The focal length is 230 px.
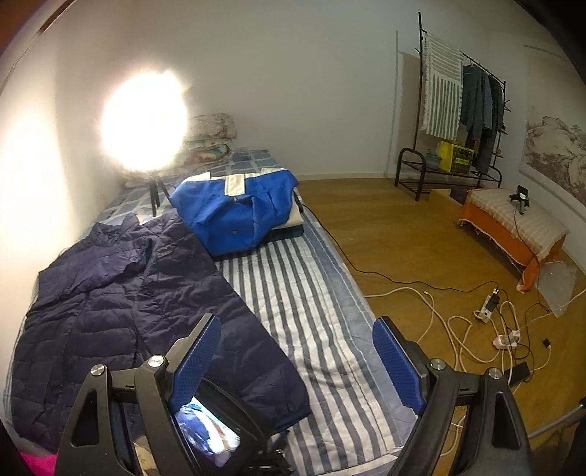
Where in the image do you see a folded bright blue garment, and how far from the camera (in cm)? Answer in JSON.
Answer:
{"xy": [238, 208], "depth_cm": 50.2}

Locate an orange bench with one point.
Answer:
(513, 227)

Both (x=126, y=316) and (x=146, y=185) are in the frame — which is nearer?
(x=126, y=316)

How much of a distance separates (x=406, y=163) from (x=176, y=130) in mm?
1662

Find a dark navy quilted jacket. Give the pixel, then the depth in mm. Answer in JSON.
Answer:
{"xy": [121, 304], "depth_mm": 348}

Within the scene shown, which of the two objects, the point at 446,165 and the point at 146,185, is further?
the point at 446,165

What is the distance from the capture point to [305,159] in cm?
169.9

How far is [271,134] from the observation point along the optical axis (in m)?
1.523

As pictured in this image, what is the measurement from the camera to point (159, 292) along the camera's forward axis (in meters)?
0.376

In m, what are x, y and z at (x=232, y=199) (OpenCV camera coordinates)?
(-0.149, -0.128, 0.526)

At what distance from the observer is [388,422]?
0.680 ft

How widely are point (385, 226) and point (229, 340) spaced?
45.14 inches

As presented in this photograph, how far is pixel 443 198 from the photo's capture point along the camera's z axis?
135.6 centimetres

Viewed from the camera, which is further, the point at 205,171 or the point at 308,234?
the point at 205,171

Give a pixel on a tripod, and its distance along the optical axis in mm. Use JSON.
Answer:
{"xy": [145, 121], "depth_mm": 556}

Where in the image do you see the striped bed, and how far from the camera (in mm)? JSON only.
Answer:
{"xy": [311, 304], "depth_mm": 384}

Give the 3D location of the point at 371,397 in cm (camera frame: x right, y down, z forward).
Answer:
(10.2, 19.1, 24.1)

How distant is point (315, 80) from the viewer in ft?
4.344

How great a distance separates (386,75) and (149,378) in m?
2.166

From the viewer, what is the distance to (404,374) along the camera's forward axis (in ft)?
0.253

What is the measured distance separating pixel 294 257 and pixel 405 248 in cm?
80.2

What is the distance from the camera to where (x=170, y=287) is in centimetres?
38.6
